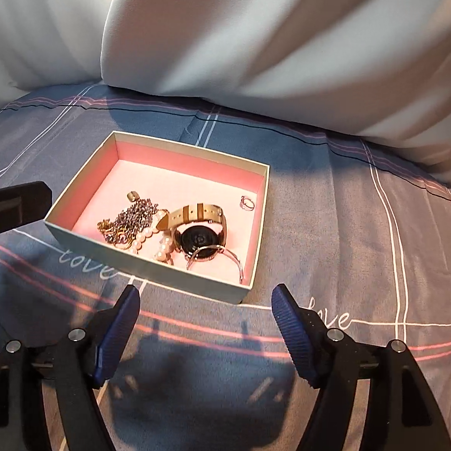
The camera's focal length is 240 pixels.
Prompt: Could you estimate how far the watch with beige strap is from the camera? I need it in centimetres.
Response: 24.2 centimeters.

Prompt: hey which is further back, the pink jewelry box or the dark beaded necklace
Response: The pink jewelry box.

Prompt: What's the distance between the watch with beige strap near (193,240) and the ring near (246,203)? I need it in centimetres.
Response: 8.8 centimeters.

